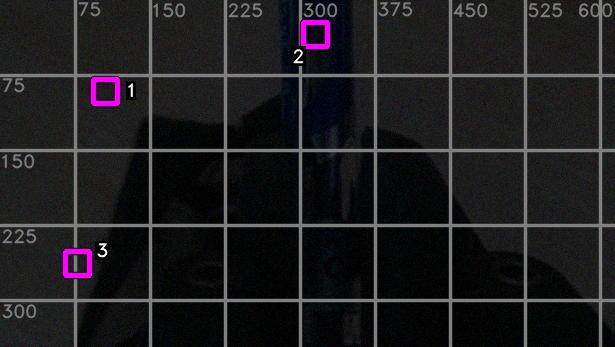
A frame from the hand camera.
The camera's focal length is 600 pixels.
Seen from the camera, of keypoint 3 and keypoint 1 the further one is keypoint 1.
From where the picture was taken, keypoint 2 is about 11.4 cm away.
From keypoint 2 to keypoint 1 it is 19.8 cm.
